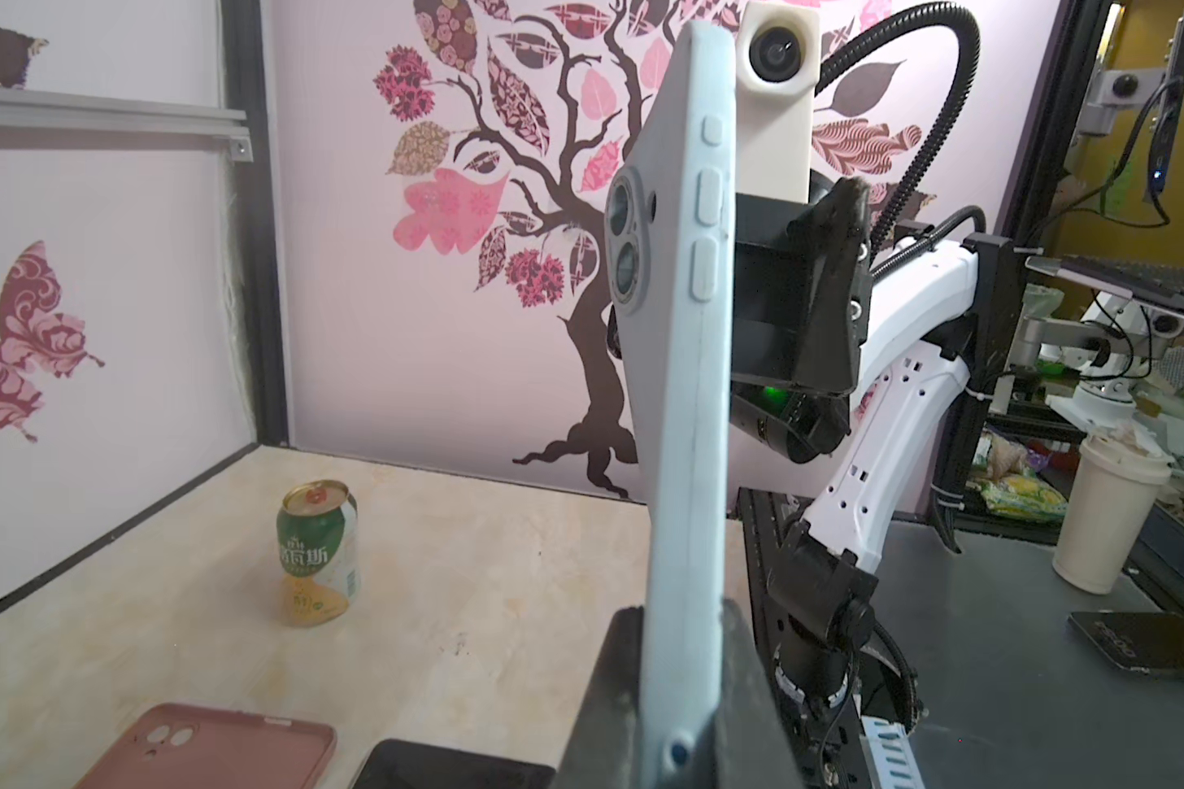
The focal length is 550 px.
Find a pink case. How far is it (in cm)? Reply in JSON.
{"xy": [199, 773], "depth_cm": 40.1}
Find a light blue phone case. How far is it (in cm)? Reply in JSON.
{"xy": [671, 193], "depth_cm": 8.9}
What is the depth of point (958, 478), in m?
0.819
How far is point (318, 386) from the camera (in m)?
0.864
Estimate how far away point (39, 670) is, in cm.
46.0
